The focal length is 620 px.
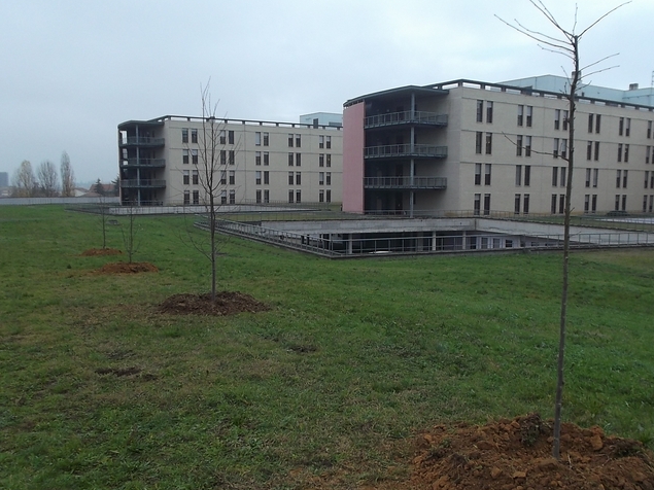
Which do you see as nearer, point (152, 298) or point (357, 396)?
point (357, 396)

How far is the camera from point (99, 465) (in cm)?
573

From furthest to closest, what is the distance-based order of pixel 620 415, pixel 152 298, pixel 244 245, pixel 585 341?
pixel 244 245 > pixel 152 298 > pixel 585 341 > pixel 620 415

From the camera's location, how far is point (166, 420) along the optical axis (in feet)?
22.3

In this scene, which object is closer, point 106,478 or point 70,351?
point 106,478

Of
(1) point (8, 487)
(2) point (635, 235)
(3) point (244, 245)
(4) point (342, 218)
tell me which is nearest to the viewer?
(1) point (8, 487)

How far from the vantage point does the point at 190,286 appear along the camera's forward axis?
15.7 m

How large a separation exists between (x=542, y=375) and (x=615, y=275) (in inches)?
656

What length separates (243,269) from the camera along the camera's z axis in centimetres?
1982

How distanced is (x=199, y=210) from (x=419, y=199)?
2585 centimetres

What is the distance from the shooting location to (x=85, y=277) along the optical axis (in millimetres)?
17218

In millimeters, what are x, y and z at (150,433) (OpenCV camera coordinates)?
(-1812, 1950, 6437)

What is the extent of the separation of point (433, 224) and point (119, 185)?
153ft

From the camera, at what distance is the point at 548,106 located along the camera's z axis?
59440 millimetres

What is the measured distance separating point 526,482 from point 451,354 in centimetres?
459

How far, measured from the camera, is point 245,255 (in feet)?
83.0

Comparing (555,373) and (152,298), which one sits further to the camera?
(152,298)

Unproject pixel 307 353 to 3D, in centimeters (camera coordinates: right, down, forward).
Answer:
(-30, 167, 949)

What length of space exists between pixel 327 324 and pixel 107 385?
14.6 ft

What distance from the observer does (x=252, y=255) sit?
25.7m

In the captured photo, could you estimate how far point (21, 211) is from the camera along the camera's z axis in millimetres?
64782

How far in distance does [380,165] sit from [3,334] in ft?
173

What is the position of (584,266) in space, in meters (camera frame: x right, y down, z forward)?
(10.91, 0.89, 25.82)
